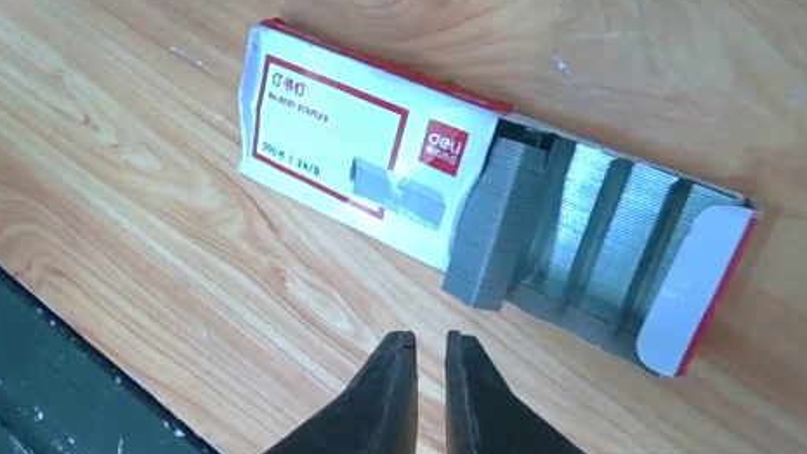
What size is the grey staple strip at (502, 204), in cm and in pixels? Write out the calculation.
True size ≈ 3.6 cm
Edge pixels: (469, 304), (523, 143)
Size in the image = √((523 − 469)² + (304 − 143)²) = 170 px
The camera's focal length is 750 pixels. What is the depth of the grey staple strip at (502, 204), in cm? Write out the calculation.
Distance from the camera = focal length × true size / size in the image = 750 × 3.6 / 170 = 15.9 cm
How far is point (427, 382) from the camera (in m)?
0.194
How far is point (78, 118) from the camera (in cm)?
23.9
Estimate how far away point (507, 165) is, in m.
0.152
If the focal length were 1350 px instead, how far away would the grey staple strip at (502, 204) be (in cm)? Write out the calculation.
Distance from the camera = focal length × true size / size in the image = 1350 × 3.6 / 170 = 28.6 cm
